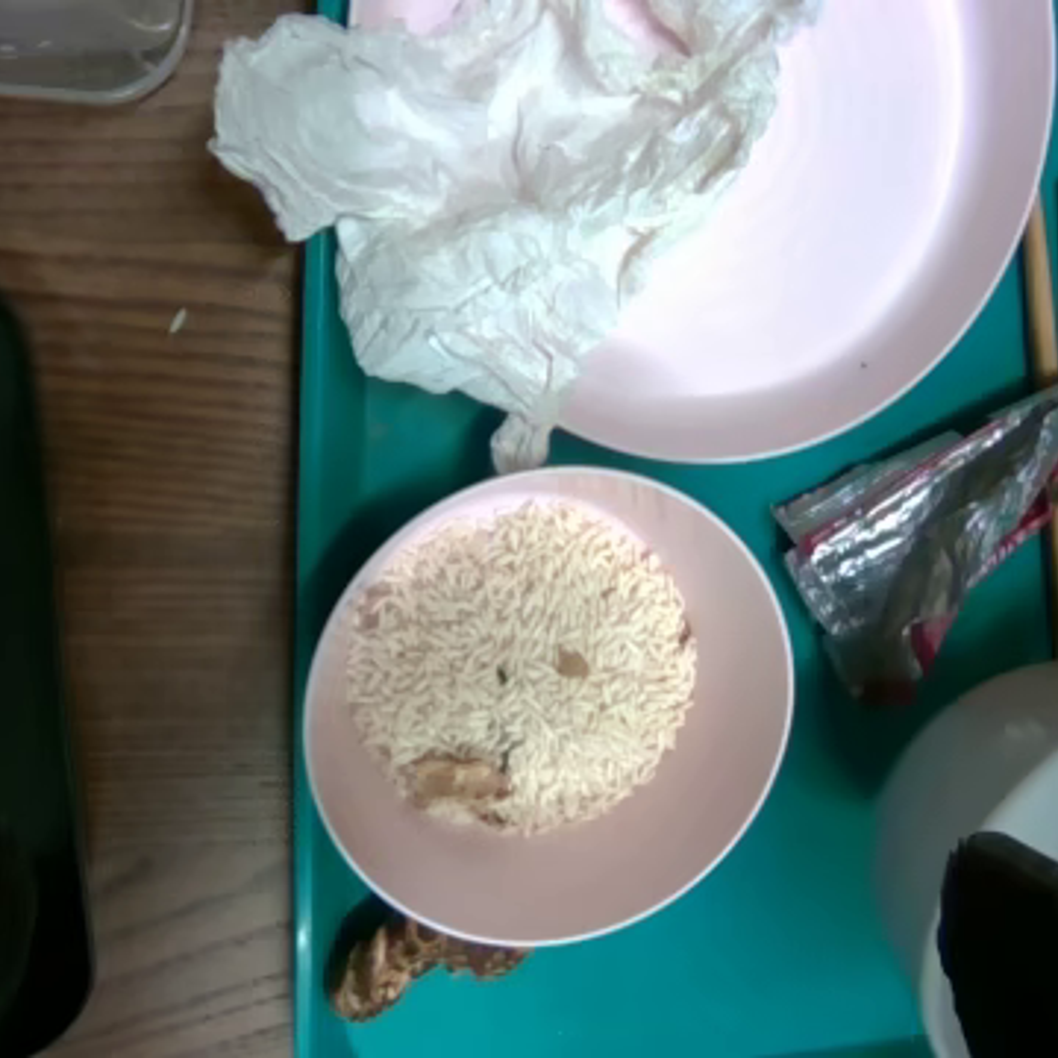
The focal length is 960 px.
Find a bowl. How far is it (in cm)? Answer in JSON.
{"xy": [536, 891], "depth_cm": 24.7}
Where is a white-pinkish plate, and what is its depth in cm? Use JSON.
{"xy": [797, 312], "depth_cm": 26.4}
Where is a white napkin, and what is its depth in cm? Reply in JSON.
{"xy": [509, 148], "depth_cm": 22.8}
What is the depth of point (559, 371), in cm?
23.2
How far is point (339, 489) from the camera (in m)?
0.247
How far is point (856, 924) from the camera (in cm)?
31.6
